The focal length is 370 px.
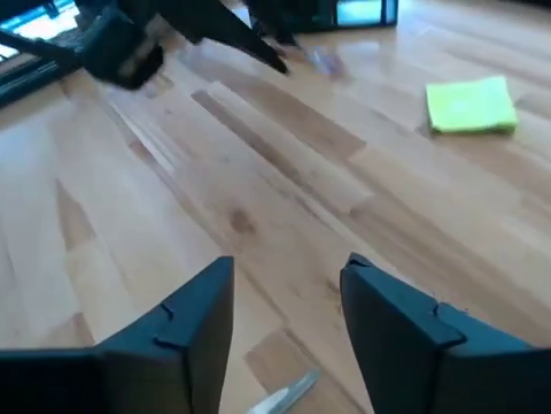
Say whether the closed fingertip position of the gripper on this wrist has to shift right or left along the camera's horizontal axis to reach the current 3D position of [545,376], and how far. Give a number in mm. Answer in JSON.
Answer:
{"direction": "right", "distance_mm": 25}

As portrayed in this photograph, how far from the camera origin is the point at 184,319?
6.7 centimetres

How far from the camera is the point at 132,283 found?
31.7 cm

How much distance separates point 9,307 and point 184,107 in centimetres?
29.0

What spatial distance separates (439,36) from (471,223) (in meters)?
0.294

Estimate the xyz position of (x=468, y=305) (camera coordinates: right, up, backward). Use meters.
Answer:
(0.135, -0.069, -0.267)

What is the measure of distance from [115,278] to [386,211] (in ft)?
0.801

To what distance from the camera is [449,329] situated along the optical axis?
0.066 metres

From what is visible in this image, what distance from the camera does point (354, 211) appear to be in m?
0.332

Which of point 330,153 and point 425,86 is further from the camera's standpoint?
point 425,86

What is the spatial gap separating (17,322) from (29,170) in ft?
0.688

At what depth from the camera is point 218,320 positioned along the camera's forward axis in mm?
81

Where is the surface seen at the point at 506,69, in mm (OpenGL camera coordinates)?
(254, 151, -422)

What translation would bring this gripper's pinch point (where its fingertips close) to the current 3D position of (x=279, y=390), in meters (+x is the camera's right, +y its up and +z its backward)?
(-0.003, -0.103, -0.139)

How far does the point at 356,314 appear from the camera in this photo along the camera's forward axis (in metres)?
0.094

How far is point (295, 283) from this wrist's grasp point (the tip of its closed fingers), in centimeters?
19.2

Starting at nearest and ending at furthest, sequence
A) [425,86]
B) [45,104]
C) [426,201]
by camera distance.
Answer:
1. [426,201]
2. [425,86]
3. [45,104]

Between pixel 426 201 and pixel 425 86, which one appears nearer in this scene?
pixel 426 201

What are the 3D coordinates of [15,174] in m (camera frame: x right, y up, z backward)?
(-0.319, 0.040, -0.440)

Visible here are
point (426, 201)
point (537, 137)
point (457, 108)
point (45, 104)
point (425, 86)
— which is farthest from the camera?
point (45, 104)

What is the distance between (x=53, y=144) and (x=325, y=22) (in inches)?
15.85

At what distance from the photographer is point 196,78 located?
0.509 metres

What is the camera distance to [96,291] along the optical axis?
317 mm

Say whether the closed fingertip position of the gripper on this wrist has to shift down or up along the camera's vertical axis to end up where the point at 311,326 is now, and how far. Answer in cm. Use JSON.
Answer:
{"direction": "down", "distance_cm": 6.7}

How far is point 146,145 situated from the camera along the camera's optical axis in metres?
0.435

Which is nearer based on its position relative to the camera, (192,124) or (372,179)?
(372,179)

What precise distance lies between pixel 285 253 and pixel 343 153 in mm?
127
